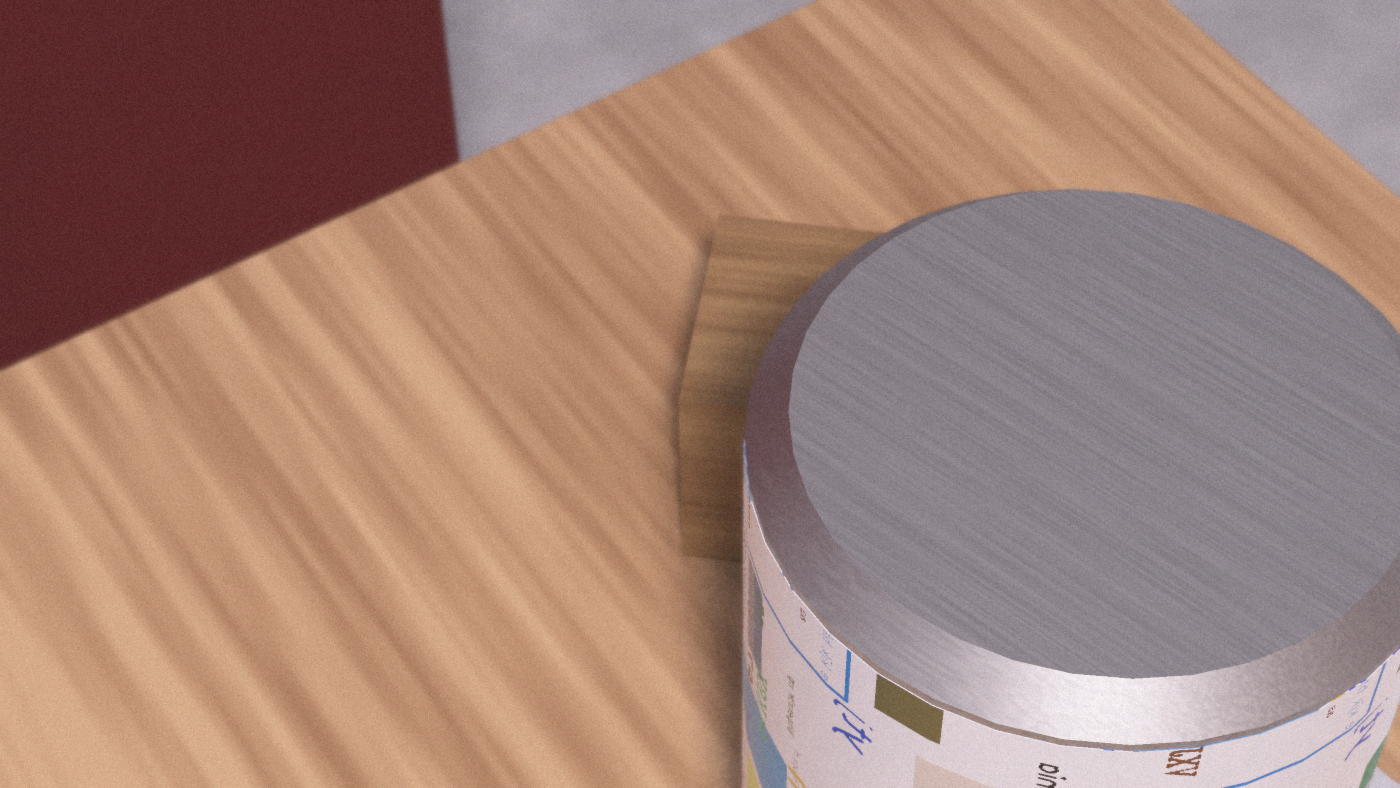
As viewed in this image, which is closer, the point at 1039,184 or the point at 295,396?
the point at 295,396

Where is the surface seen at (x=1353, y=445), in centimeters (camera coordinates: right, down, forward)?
(5.9, 0.5, 23.1)

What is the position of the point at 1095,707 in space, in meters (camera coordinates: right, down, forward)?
(0.033, 0.027, 0.216)

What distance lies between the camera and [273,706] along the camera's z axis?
0.359 meters

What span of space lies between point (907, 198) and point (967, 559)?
0.672 ft

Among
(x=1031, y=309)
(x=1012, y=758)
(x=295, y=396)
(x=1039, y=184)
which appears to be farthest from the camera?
(x=1039, y=184)

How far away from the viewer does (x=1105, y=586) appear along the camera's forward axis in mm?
221

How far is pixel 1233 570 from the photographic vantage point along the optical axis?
0.729 ft

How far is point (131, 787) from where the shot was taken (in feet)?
1.151

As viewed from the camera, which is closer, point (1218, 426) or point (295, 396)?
point (1218, 426)

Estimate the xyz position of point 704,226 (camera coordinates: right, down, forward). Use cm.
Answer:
(0.1, -2.8, 41.9)

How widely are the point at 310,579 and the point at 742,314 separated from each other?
7.5 cm

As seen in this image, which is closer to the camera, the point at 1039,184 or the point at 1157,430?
the point at 1157,430

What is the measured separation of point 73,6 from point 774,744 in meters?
0.539

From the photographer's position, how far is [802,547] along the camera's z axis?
0.227m

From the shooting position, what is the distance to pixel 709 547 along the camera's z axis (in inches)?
14.67

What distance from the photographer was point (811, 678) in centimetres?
23.3

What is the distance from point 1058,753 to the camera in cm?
21.8

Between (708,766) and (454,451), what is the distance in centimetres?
6.8

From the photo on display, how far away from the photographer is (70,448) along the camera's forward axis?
0.390m

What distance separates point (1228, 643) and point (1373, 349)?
38 millimetres

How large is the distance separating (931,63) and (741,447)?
11.6 centimetres

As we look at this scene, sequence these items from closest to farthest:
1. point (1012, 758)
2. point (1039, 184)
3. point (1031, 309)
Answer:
point (1012, 758) → point (1031, 309) → point (1039, 184)
